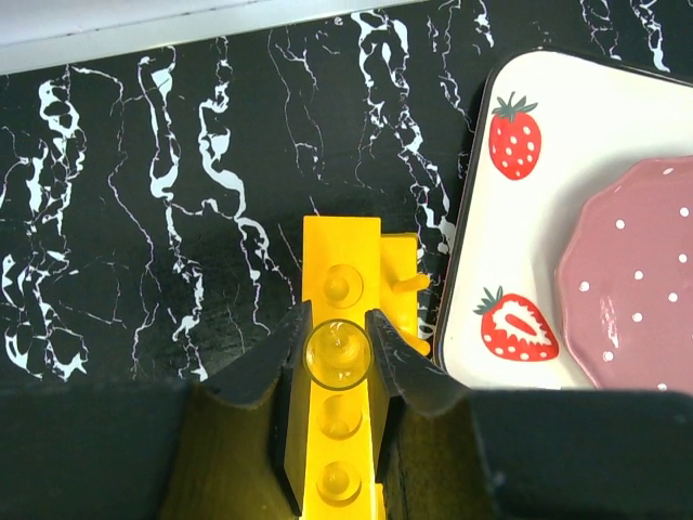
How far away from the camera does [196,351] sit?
0.291 metres

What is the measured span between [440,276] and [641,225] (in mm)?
149

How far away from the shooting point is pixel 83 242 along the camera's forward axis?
292 mm

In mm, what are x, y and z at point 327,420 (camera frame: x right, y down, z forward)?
(-10, 74, 200)

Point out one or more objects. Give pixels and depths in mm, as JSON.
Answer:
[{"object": "plate", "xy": [639, 282], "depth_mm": 296}, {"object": "tray", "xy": [585, 130], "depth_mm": 311}]

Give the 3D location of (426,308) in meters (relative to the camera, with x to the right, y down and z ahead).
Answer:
(0.055, 0.031, 0.299)

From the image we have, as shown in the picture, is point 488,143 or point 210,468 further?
point 488,143

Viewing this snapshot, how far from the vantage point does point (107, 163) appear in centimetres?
29.6

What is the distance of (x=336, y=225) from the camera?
0.683ft

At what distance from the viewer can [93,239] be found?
0.292 meters

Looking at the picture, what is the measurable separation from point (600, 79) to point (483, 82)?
8.5 cm

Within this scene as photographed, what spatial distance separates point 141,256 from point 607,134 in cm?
35.0

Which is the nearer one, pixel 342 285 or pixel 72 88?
pixel 342 285

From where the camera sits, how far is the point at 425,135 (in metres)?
0.310

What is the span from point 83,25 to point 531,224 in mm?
354

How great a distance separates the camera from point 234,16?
1.014 ft

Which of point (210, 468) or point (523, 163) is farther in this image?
point (523, 163)

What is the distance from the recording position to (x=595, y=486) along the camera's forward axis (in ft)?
0.099
